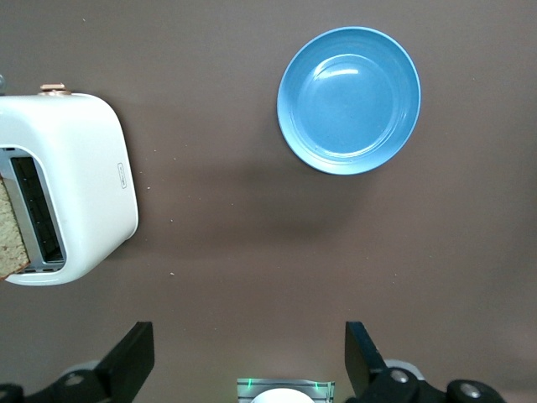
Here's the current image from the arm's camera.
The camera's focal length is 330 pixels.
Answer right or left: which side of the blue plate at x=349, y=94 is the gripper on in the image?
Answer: left
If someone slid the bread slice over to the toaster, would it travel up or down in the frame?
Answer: up
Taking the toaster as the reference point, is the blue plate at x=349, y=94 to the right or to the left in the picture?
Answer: right
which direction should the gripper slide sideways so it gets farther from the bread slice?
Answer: right
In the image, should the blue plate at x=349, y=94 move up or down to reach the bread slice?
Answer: down
